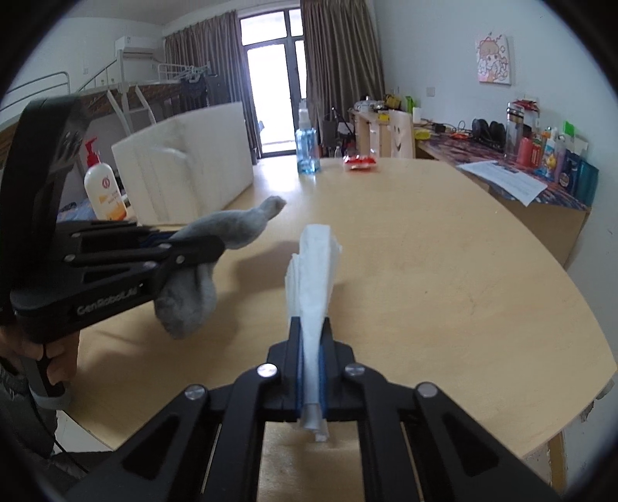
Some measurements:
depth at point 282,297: 19.4 cm
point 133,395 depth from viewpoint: 12.1 cm
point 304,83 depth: 282.6 cm
